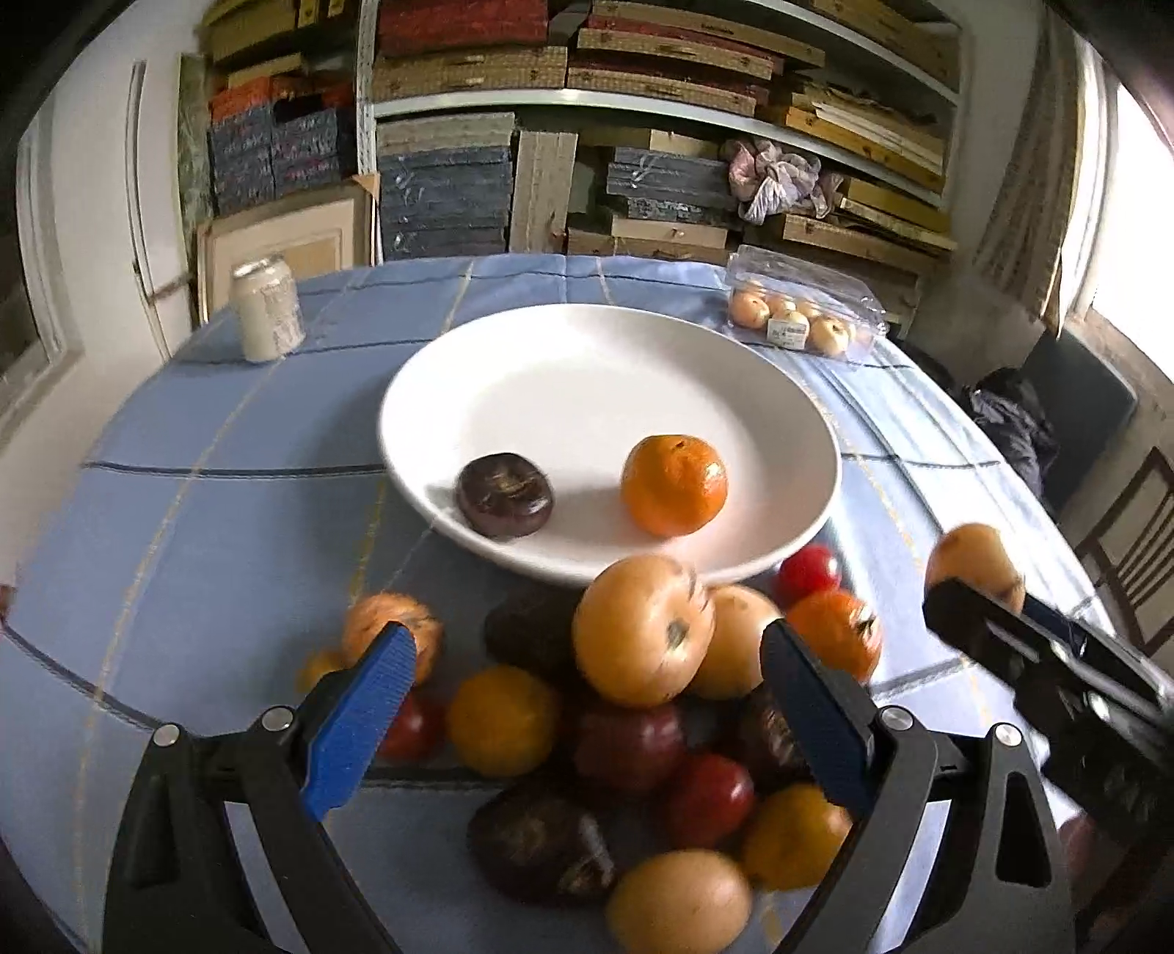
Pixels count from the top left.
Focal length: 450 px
the orange width, estimated: 5 centimetres
measured depth of the yellow-orange fruit located at 643,630: 12 centimetres
estimated depth of the pale can: 29 centimetres
closer to camera (the white plate vs the dark purple fruit located at 505,494): The dark purple fruit
